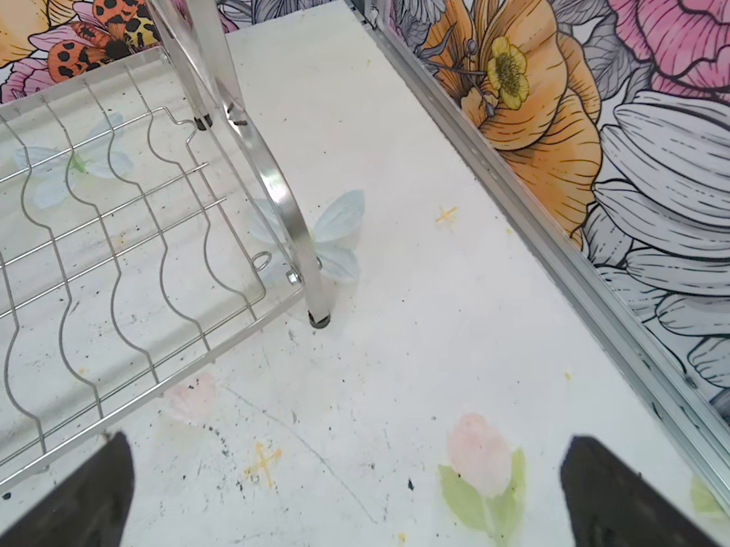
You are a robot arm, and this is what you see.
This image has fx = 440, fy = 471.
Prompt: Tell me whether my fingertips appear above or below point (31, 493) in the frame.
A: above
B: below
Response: A: above

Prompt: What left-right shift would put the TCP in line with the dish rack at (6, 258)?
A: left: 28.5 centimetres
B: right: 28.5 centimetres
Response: A: left: 28.5 centimetres

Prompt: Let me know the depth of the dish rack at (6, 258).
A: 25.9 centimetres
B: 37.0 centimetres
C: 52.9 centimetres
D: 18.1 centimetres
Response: B: 37.0 centimetres

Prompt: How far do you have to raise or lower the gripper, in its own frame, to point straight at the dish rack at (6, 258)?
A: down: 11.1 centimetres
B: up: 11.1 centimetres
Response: A: down: 11.1 centimetres

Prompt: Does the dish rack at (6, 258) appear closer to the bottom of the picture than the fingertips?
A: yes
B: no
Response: B: no

